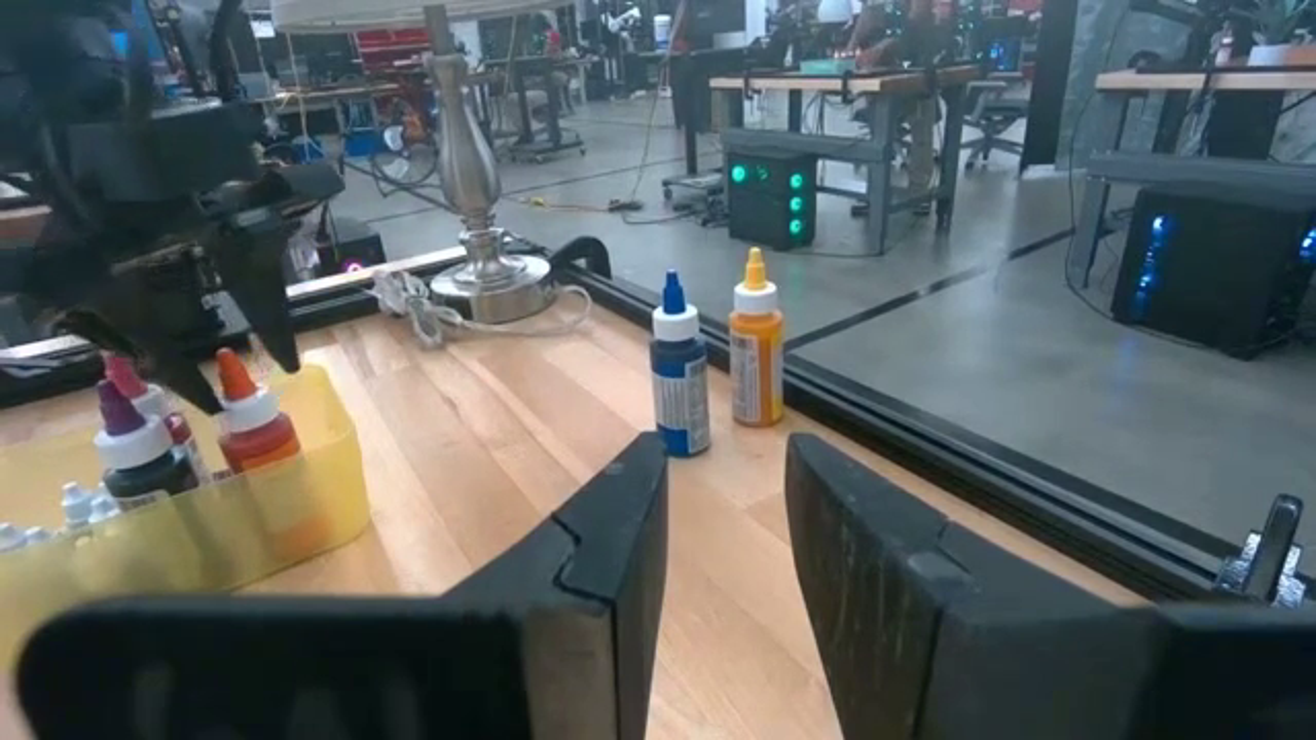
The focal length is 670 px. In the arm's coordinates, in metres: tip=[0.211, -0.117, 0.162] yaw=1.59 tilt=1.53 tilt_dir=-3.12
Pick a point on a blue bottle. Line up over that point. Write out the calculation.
Blue bottle: at (679, 356)
Where the gripper would land: below the image
Offset right in the image ≈ -0.002 m
Offset up in the image ≈ 0.279 m
Image right, in the arm's axes = (cos(yaw), sin(yaw)) = (cos(1.59), sin(1.59)) = (-0.019, 1.000)
Image up, in the arm's axes = (-sin(yaw), cos(yaw)) = (-1.000, -0.019)
Move = offset right × image right + offset up × image up = -0.002 × (-0.019, 1.000) + 0.279 × (-1.000, -0.019) = (-0.279, -0.007) m
Goal = tip + move = (0.211, -0.117) + (-0.279, -0.007) = (-0.068, -0.124) m
Distance to move = √((-0.279)² + (-0.007)²) = 0.279 m
Lined up already (within 0.02 m)? 0.279 ≥ 0.02, so no
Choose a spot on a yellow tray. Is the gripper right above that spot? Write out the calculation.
Yellow tray: at (208, 541)
Where the gripper would land: below the image
Offset right in the image ≈ -0.243 m
Offset up in the image ≈ 0.175 m
Image right, in the arm's axes = (cos(yaw), sin(yaw)) = (cos(1.59), sin(1.59)) = (-0.019, 1.000)
Image up, in the arm's axes = (-sin(yaw), cos(yaw)) = (-1.000, -0.019)
Move = offset right × image right + offset up × image up = -0.243 × (-0.019, 1.000) + 0.175 × (-1.000, -0.019) = (-0.170, -0.246) m
Goal = tip + move = (0.211, -0.117) + (-0.170, -0.246) = (0.041, -0.363) m
Distance to move = √((-0.170)² + (-0.246)²) = 0.299 m
Lined up (within 0.02 m)? 0.299 ≥ 0.02, so no
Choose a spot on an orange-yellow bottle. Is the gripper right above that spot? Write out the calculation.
Orange-yellow bottle: at (755, 317)
Where the gripper would land: below the image
Offset right in the image ≈ 0.049 m
Offset up in the image ≈ 0.313 m
Image right, in the arm's axes = (cos(yaw), sin(yaw)) = (cos(1.59), sin(1.59)) = (-0.019, 1.000)
Image up, in the arm's axes = (-sin(yaw), cos(yaw)) = (-1.000, -0.019)
Move = offset right × image right + offset up × image up = 0.049 × (-0.019, 1.000) + 0.313 × (-1.000, -0.019) = (-0.314, 0.043) m
Goal = tip + move = (0.211, -0.117) + (-0.314, 0.043) = (-0.103, -0.074) m
Distance to move = √((-0.314)² + 0.043²) = 0.317 m
Lined up (within 0.02 m)? 0.317 ≥ 0.02, so no
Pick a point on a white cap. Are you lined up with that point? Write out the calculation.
White cap: at (134, 449)
Where the gripper would land: below the image
Offset right in the image ≈ -0.263 m
Offset up in the image ≈ 0.178 m
Image right, in the arm's axes = (cos(yaw), sin(yaw)) = (cos(1.59), sin(1.59)) = (-0.019, 1.000)
Image up, in the arm's axes = (-sin(yaw), cos(yaw)) = (-1.000, -0.019)
Move = offset right × image right + offset up × image up = -0.263 × (-0.019, 1.000) + 0.178 × (-1.000, -0.019) = (-0.173, -0.266) m
Goal = tip + move = (0.211, -0.117) + (-0.173, -0.266) = (0.038, -0.383) m
Distance to move = √((-0.173)² + (-0.266)²) = 0.317 m
Lined up (within 0.02 m)? 0.317 ≥ 0.02, so no
